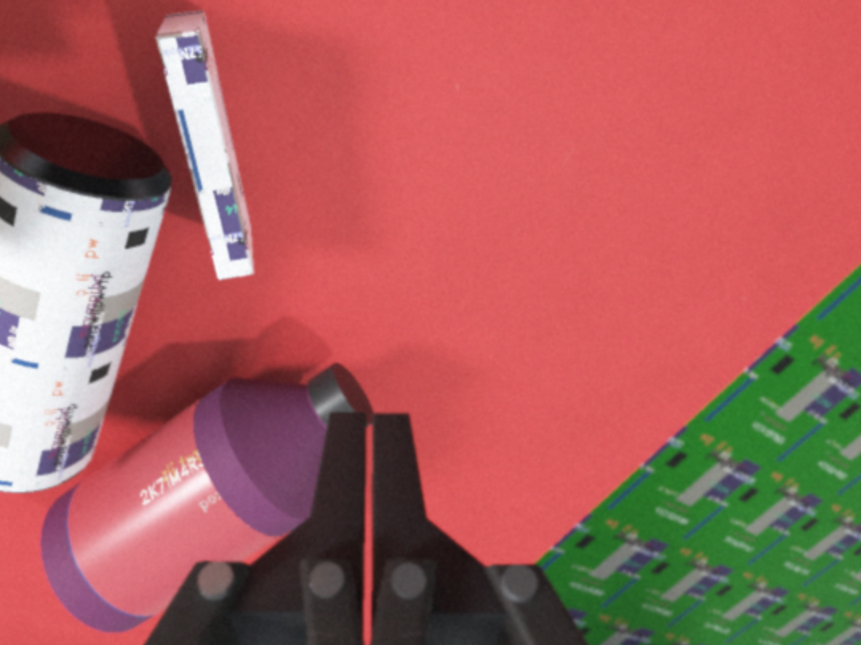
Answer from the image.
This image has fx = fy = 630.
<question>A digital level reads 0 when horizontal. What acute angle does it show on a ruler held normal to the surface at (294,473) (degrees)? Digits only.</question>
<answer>52</answer>
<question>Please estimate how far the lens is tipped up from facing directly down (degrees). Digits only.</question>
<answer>39</answer>
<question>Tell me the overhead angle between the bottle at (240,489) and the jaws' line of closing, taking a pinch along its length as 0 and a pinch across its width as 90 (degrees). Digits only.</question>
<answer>35</answer>
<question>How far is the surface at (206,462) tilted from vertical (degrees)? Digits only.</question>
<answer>36</answer>
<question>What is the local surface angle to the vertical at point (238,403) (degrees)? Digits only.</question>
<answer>2</answer>
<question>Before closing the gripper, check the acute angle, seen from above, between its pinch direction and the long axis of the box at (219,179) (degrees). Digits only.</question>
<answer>84</answer>
